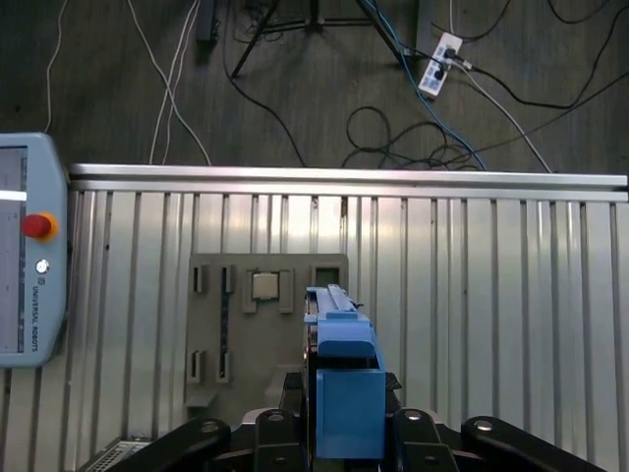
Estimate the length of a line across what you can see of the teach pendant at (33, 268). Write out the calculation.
Real size ≈ 29.3 cm
Endpoints: (33, 133), (33, 366)
Apparent size = 366 - 133 = 233 px
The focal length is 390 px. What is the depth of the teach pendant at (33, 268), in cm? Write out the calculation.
Distance from the camera = focal length * real size / apparent size = 390 * 29.3 / 233 = 49.0 cm
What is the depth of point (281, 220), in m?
0.523
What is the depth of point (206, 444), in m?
0.100
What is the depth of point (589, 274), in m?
0.509
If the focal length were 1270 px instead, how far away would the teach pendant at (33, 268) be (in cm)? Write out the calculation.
Distance from the camera = focal length * real size / apparent size = 1270 * 29.3 / 233 = 159.7 cm
